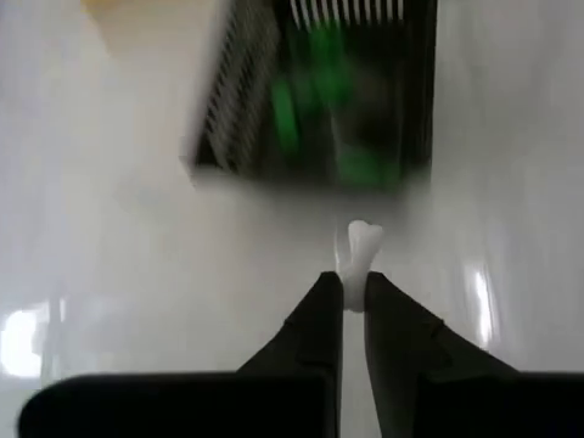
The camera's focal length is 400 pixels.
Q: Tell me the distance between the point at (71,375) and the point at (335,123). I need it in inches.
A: It's about 8.3 in.
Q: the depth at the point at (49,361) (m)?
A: Depth: 0.240 m.
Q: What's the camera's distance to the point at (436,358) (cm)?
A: Looks like 6.1 cm.
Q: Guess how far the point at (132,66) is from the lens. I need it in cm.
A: About 30.1 cm from the camera.
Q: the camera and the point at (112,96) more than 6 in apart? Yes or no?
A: Yes
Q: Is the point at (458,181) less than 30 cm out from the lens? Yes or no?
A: Yes
